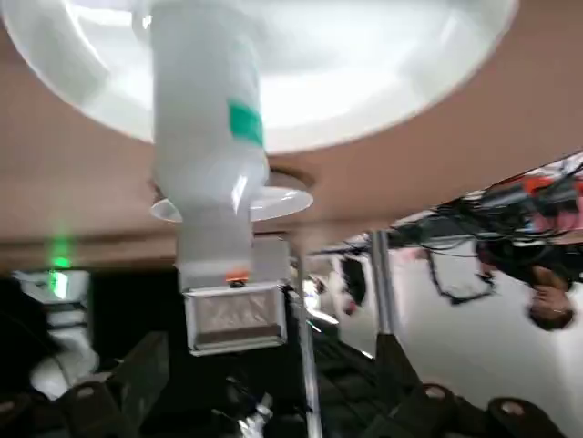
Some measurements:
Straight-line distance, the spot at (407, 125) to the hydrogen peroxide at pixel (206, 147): 19.1 cm.
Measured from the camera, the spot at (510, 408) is 8.8 cm away.
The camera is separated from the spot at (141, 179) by 33.7 cm.
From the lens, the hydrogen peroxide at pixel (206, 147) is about 13.1 cm away.
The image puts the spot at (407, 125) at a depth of 27.1 cm.
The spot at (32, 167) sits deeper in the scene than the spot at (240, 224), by 13.5 cm.
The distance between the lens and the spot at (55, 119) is 20.8 cm.
